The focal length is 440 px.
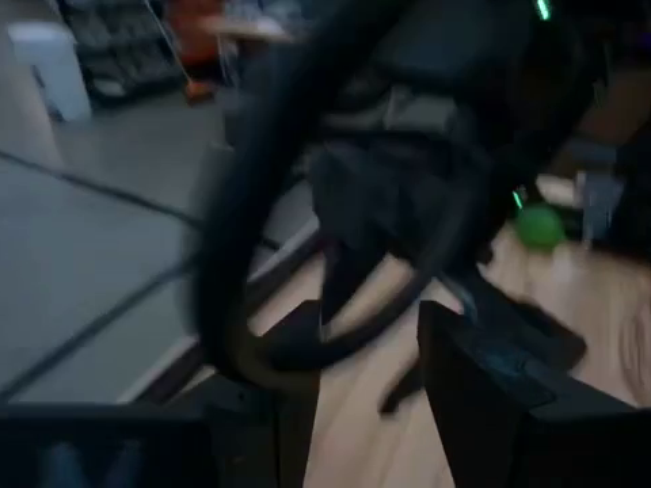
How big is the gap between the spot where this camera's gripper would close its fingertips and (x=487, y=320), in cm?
9.9

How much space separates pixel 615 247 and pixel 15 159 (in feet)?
11.255

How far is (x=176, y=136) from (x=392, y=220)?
338.4 centimetres

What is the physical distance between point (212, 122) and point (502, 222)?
354.6 cm

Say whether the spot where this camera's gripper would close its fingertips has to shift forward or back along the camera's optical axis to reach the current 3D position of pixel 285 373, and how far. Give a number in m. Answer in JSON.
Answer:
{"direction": "back", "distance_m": 0.040}

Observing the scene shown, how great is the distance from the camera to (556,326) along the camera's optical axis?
0.173m

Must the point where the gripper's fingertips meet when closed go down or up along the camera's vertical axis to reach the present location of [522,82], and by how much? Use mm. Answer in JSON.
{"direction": "up", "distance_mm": 82}

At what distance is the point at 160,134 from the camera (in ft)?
10.791

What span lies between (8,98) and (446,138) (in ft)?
15.593

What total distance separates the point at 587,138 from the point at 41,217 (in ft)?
9.238

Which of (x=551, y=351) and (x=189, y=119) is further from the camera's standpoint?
(x=189, y=119)

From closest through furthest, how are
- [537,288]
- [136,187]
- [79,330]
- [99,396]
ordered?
[537,288] < [99,396] < [79,330] < [136,187]

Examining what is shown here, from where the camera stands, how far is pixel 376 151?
0.185m

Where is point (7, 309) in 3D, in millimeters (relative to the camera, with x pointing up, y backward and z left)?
(-257, -1725, 1238)

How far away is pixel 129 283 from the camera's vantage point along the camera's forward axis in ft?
6.084

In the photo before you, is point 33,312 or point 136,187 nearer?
point 33,312

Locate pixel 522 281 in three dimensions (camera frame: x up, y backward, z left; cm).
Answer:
(-4.5, -52.0, -23.7)

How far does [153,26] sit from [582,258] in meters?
4.274

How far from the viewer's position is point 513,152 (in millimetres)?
197

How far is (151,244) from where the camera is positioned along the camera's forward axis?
2.098 m

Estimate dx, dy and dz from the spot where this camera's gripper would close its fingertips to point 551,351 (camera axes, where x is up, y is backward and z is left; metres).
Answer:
(-0.021, -0.056, -0.074)

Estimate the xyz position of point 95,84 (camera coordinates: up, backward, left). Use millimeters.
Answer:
(1302, -3622, 1876)

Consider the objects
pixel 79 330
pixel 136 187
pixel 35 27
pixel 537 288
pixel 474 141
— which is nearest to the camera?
pixel 474 141

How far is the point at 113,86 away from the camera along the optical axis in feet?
12.044

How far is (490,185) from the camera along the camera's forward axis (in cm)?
19.9

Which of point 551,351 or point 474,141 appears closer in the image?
point 551,351

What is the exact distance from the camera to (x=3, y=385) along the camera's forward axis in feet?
4.675
